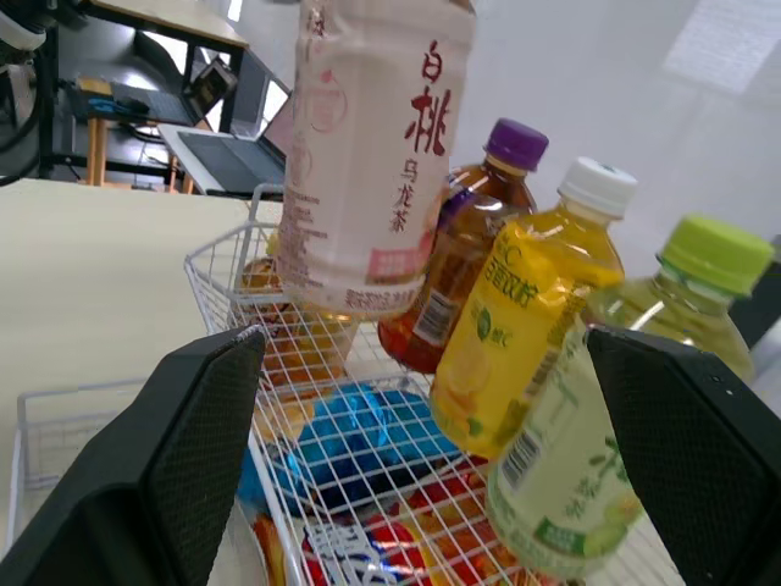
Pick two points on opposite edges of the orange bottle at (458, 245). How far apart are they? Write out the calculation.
Actual size ≈ 15.6 cm
Edges: (391, 355), (531, 128)
Size in pixels = √((531 - 391)² + (355 - 128)²) = 267 px
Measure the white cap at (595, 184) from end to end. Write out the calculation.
Actual size ≈ 3.0 cm
Edges: (567, 172), (628, 199)
Size in pixels = √((628 - 567)² + (199 - 172)²) = 67 px
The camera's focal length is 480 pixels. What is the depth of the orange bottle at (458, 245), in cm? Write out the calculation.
Distance from the camera = focal length · actual size / size in pixels = 480 · 15.6 / 267 = 28.0 cm
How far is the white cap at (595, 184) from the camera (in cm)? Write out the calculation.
Distance from the camera = focal length · actual size / size in pixels = 480 · 3.0 / 67 = 21.5 cm
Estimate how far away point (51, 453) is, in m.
0.33
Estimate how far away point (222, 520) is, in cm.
7.8
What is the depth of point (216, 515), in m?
0.07
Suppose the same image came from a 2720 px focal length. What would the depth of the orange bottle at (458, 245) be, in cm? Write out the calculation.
Distance from the camera = focal length · actual size / size in pixels = 2720 · 15.6 / 267 = 158.9 cm
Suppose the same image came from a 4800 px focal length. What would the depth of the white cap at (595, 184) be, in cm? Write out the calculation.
Distance from the camera = focal length · actual size / size in pixels = 4800 · 3.0 / 67 = 214.9 cm
